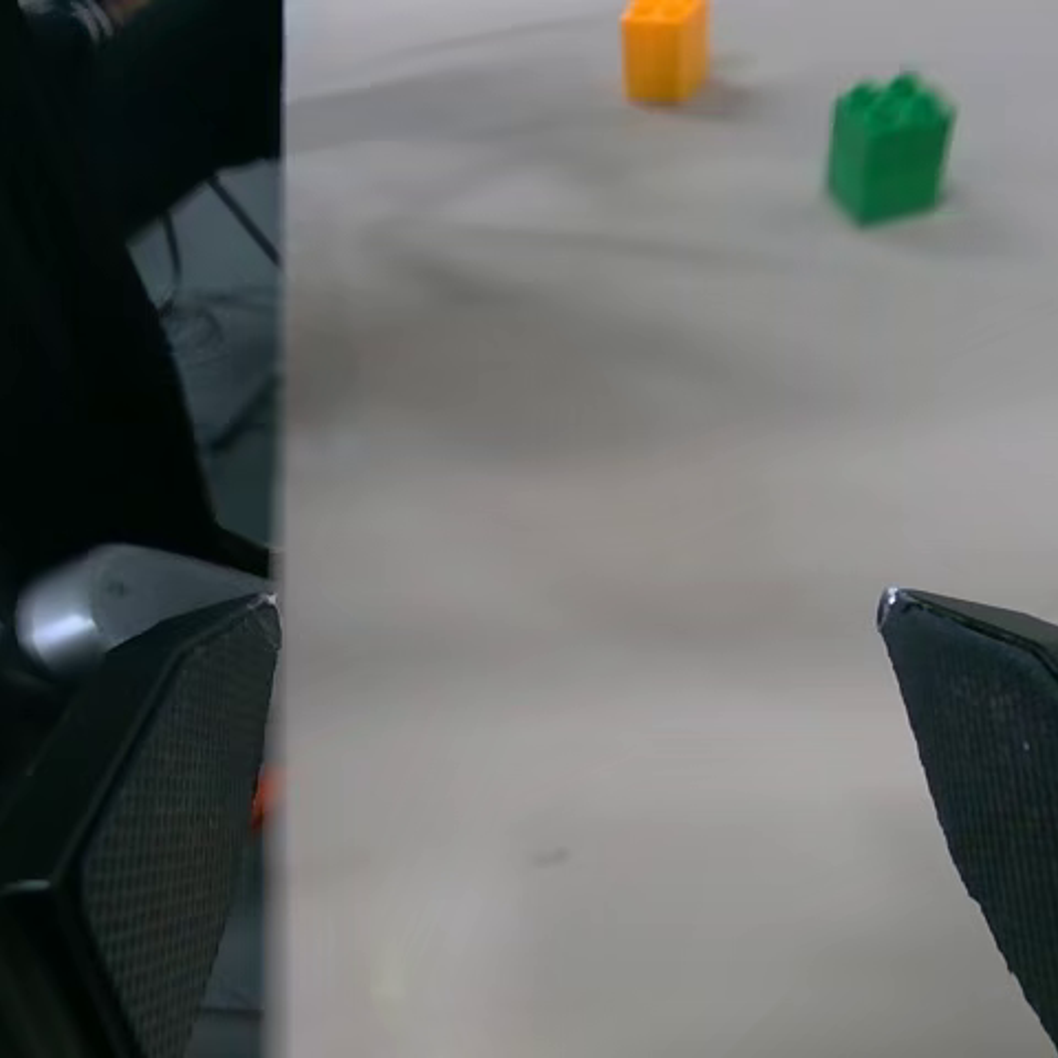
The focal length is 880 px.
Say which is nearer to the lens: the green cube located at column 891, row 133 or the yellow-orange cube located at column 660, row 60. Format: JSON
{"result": "green cube"}

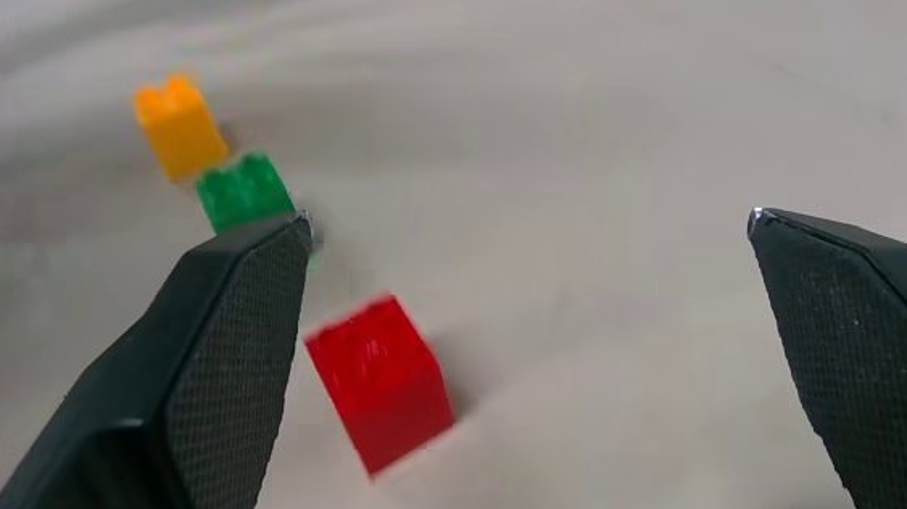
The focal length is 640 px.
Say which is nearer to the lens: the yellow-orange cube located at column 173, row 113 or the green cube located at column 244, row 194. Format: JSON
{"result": "green cube"}

